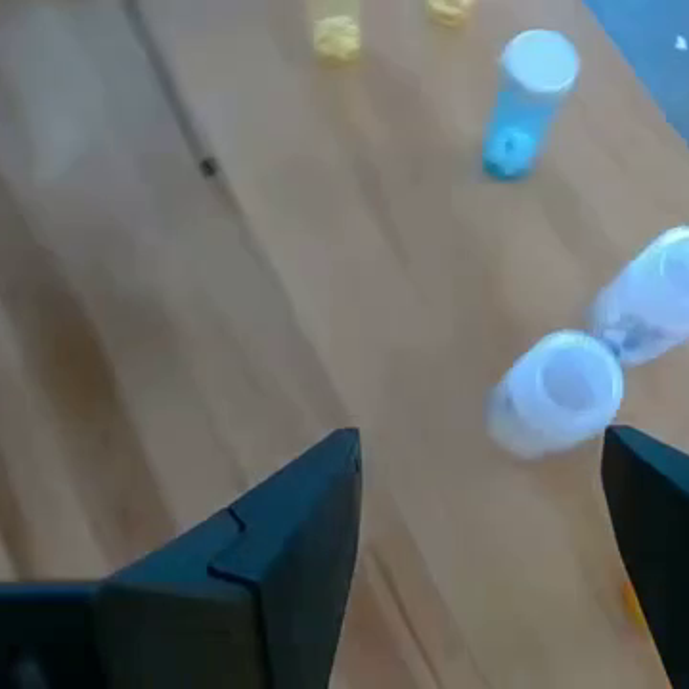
If the gripper visits the small white-capped bottle located at 674,289 and then comes home, is the homeward part of the trip rightward as seen from the wrist camera?
(A) no (B) yes

(A) no

After a top-bottom mirror of this image, would the small white-capped bottle located at 674,289 sit in the right or left half?
(A) right (B) left

(A) right

